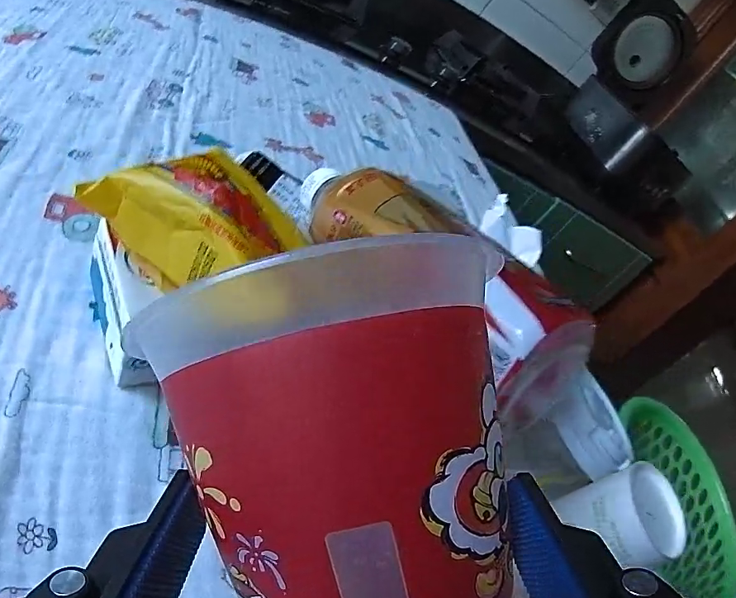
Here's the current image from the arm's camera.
need distance point x=7, y=518 to point x=296, y=106
Measure in centimetres. A rough figure will do. Answer: 41 cm
Tell me how far into the scene point x=182, y=332 sits, measured from the camera. Measure in centimetres. A rough figure will do. Answer: 9 cm
Order point x=7, y=518 and point x=296, y=106 by distance to the camera: which is closest? Answer: Point x=7, y=518
Compute the depth difference, point x=583, y=39 minus point x=315, y=266. Measure in centimetres. A rough figure will do. Answer: 112 cm
Which of the two, point x=563, y=252 or point x=157, y=538, is further from the camera? Answer: Point x=563, y=252
what's the real distance point x=563, y=252 to point x=315, y=266
Measure in centimetres. A rough figure will do. Answer: 107 cm
Taking depth into account, what's the distance between point x=157, y=538 and point x=182, y=332 (centimetres)? A rough figure will do. Answer: 4 cm
